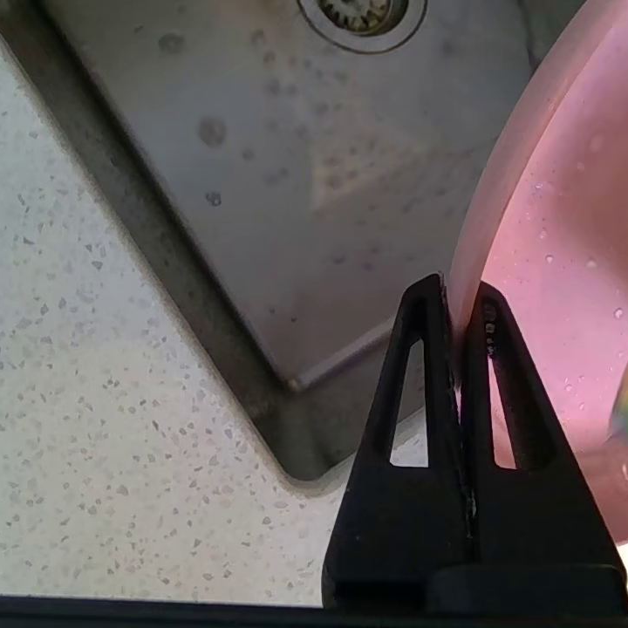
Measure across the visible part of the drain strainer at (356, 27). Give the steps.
Physical span ≈ 9.7 cm
Endpoints: (311, 27), (418, 27)
Apparent span = 418 - 311 = 107 px
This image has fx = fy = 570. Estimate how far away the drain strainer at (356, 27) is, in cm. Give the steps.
Depth = focal length * physical span / apparent span = 570 * 9.7 / 107 = 51.7 cm
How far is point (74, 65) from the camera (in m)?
0.443
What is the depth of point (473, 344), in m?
0.109
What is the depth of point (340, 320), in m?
0.480
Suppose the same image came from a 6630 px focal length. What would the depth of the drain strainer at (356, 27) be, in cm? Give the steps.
Depth = focal length * physical span / apparent span = 6630 * 9.7 / 107 = 601.0 cm
